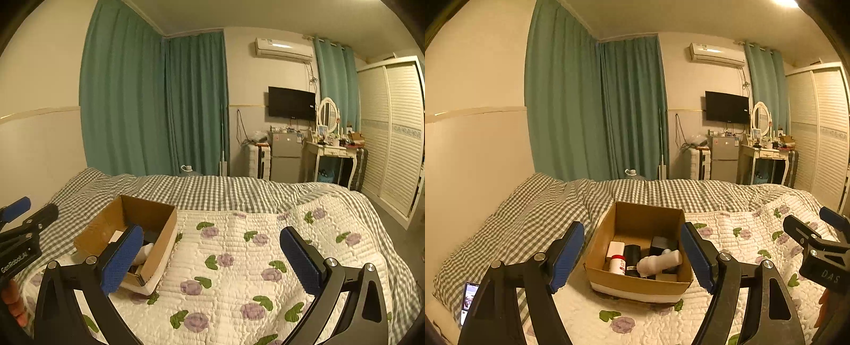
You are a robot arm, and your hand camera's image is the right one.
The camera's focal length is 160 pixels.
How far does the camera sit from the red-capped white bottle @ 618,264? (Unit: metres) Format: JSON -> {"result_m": 0.324}
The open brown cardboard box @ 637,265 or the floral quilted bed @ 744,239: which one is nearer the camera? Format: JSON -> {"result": "open brown cardboard box"}
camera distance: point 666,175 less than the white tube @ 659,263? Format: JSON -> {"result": false}
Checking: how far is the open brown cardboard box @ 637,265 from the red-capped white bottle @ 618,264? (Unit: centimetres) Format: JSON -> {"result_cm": 4.3}
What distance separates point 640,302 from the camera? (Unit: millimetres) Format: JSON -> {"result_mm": 262}
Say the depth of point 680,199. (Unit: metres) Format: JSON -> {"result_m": 0.585}
